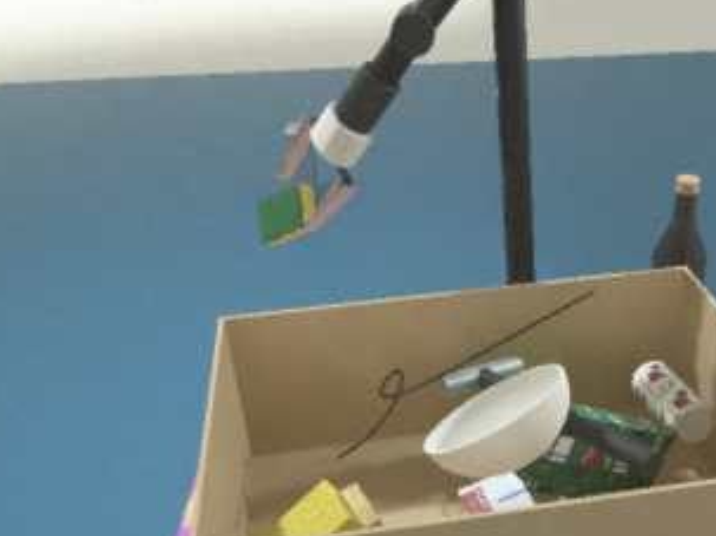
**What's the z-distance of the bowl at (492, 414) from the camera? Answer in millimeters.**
953 millimetres

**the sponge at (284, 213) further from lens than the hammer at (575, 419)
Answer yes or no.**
yes

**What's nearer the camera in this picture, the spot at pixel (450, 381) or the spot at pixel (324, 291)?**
the spot at pixel (450, 381)

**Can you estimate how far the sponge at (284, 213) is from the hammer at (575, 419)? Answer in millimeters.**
521 millimetres

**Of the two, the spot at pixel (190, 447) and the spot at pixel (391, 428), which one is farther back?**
the spot at pixel (190, 447)

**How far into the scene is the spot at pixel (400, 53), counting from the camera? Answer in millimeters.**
1043 millimetres

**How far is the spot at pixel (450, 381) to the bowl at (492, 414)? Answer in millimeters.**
89 millimetres

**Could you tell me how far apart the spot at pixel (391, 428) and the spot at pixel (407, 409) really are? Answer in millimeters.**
38 millimetres

